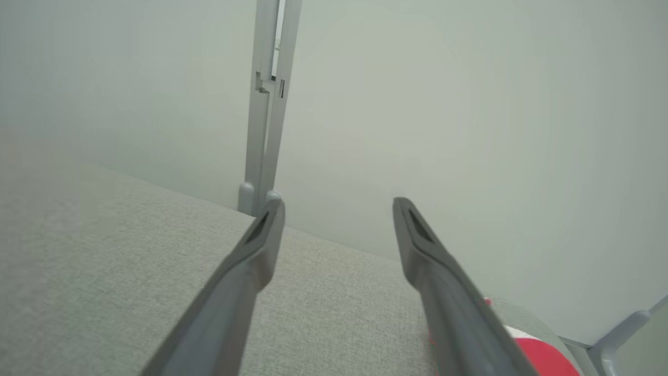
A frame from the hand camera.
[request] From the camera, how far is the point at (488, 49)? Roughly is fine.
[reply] The point at (488, 49) sits about 0.45 m away.
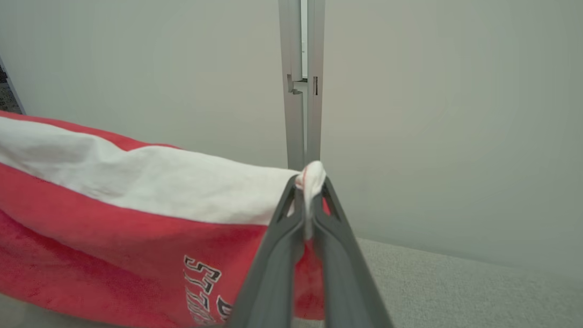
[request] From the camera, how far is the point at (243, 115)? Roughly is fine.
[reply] The point at (243, 115) sits about 0.60 m away.
